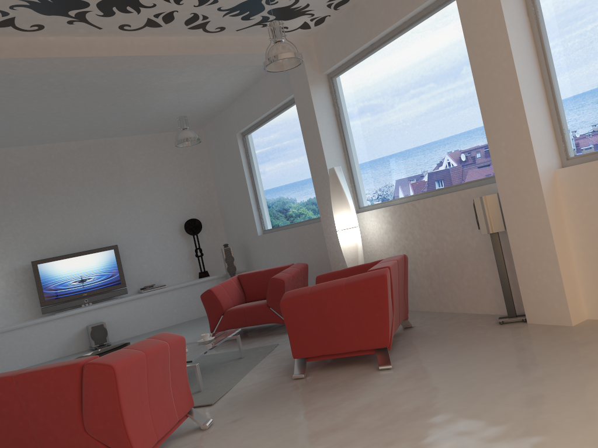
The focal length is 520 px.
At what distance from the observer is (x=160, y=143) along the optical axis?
9.81 m

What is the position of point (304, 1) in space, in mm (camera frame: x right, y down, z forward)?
(58, -2345, 5451)

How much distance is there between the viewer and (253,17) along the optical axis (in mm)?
5564

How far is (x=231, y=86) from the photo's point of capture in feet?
25.8

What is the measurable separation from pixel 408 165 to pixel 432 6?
5.27ft

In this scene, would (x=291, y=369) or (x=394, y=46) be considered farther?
(x=394, y=46)

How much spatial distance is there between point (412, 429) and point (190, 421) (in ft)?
5.50

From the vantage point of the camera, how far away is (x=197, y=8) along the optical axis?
5081 millimetres

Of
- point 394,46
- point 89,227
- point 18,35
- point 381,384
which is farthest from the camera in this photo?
point 89,227

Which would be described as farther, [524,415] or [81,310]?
[81,310]

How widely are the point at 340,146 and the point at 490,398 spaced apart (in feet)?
13.6

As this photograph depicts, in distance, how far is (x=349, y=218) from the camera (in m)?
5.90

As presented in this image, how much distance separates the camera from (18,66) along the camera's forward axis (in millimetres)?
5052

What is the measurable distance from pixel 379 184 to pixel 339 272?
155 cm

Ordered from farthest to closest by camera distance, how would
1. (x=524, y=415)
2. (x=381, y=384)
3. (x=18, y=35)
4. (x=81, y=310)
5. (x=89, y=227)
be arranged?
(x=89, y=227) > (x=81, y=310) > (x=18, y=35) > (x=381, y=384) > (x=524, y=415)

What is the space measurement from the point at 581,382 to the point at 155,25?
15.8 ft

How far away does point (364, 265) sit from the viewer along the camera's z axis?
4.95 meters

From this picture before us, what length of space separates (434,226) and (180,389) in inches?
120

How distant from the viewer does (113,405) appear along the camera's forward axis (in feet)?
8.89

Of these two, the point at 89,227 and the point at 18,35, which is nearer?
the point at 18,35

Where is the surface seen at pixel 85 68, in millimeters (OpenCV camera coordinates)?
(-2246, -1638, 5449)

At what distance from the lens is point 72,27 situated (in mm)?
4911

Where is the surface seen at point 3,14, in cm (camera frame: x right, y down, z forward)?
(-253, -179, 443)
